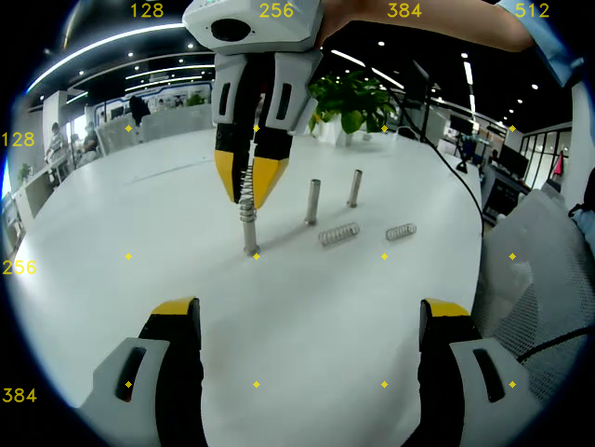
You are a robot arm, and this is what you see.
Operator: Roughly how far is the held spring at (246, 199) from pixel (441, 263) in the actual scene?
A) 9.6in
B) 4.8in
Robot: A
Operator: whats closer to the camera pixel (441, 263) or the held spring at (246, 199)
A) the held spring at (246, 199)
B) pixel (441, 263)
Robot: A
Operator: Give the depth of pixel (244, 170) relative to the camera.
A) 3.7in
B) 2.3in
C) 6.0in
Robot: C
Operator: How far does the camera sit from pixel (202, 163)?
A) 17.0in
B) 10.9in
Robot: A
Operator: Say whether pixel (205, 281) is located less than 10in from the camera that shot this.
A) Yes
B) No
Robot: A
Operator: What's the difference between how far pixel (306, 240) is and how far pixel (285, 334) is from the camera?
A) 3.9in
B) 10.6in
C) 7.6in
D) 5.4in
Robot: A
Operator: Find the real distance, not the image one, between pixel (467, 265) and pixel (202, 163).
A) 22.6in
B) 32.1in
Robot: A
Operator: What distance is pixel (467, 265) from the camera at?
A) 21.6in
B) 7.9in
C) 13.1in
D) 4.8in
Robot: B
